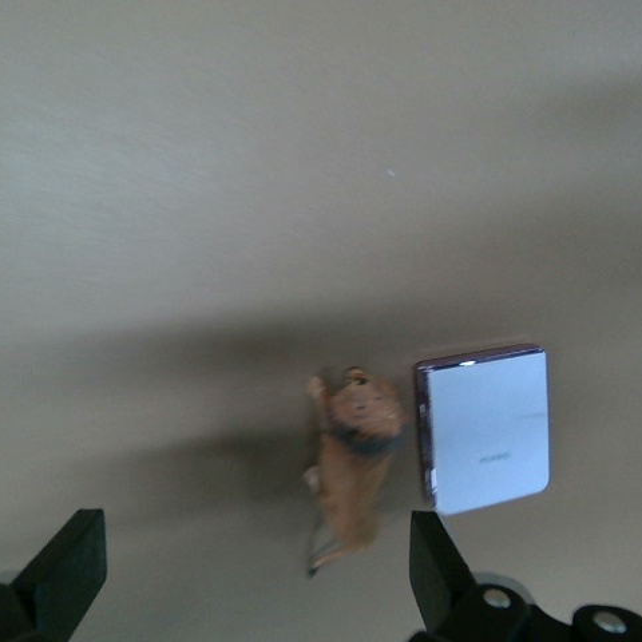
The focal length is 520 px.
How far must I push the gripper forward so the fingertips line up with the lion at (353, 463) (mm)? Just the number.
73
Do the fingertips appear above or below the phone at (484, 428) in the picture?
below
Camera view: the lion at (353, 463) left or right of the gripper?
right
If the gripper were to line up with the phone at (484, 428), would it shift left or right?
right
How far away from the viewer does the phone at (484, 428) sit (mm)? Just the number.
293
